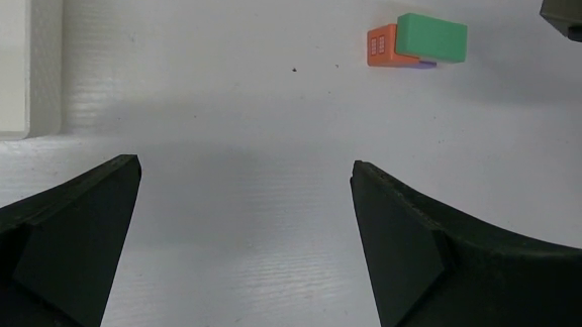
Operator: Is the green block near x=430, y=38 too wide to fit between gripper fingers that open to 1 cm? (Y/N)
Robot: Y.
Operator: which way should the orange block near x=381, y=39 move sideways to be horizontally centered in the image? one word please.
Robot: Left.
